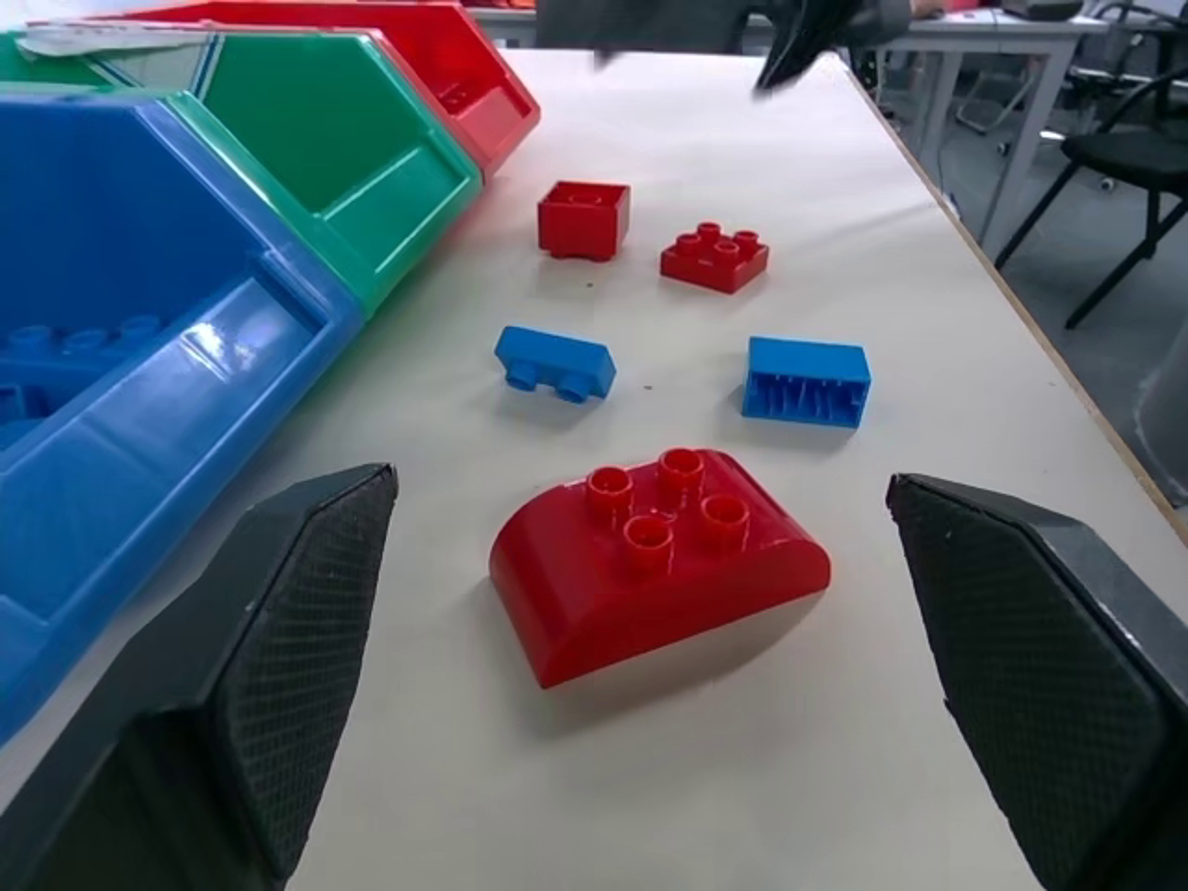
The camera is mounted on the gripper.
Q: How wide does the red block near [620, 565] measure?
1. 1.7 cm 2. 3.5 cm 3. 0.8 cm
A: 2
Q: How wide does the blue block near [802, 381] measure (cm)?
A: 2.2 cm
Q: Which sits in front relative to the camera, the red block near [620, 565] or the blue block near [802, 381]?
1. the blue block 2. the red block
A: 2
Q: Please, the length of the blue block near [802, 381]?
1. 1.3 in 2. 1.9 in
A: 1
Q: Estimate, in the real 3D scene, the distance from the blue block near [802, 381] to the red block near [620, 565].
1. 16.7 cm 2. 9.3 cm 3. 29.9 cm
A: 2
